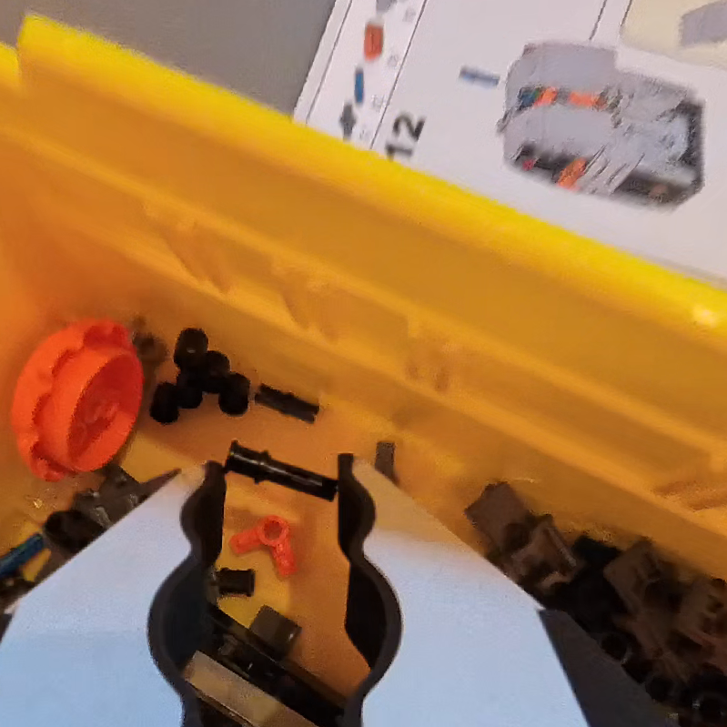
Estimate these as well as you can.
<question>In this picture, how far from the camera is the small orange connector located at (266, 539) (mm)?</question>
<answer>173 mm</answer>
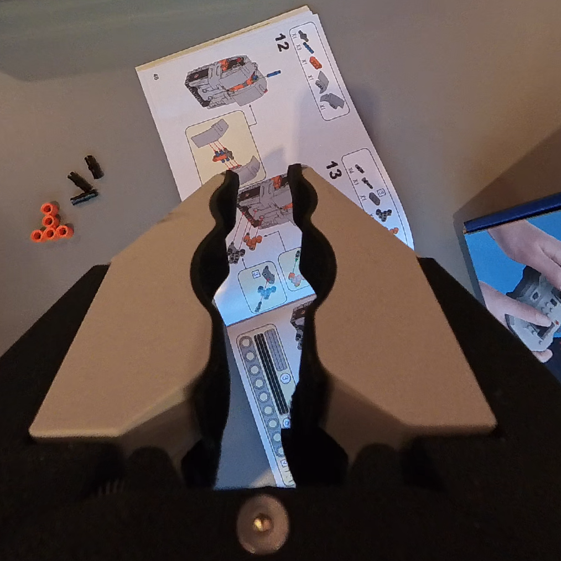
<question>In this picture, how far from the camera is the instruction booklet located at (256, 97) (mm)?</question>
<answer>280 mm</answer>
